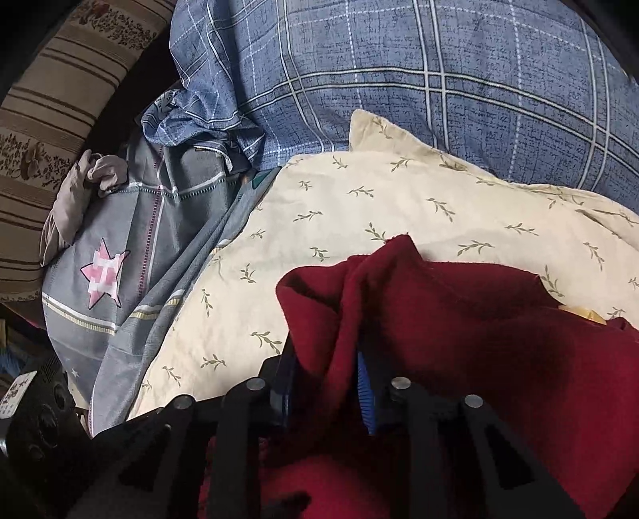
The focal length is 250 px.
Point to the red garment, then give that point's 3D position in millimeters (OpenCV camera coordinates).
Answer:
[459,331], at (64, 27, 101)

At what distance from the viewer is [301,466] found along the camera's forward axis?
0.079m

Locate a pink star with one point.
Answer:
(119, 263)

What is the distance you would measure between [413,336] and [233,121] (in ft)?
1.080

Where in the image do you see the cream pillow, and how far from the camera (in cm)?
[359,208], 19.7 cm

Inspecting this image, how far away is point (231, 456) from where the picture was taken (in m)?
0.045

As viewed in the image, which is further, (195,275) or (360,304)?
(195,275)

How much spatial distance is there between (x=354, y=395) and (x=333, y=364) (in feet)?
0.057

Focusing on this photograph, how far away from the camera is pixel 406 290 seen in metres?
0.114

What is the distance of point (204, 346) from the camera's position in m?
0.172

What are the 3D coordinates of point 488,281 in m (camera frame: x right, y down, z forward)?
(0.089, 0.004, 0.112)

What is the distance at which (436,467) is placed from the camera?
0.040m

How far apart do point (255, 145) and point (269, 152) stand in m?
0.024

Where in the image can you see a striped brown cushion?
[48,119]

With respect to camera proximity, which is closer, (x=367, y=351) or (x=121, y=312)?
(x=367, y=351)

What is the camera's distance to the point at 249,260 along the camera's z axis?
191mm

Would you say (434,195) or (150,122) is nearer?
(434,195)

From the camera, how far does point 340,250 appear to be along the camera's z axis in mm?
176

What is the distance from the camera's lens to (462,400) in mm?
63

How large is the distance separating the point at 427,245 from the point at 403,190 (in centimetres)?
5.8

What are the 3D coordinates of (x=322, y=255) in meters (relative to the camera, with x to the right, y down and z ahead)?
(-0.001, -0.013, 0.177)
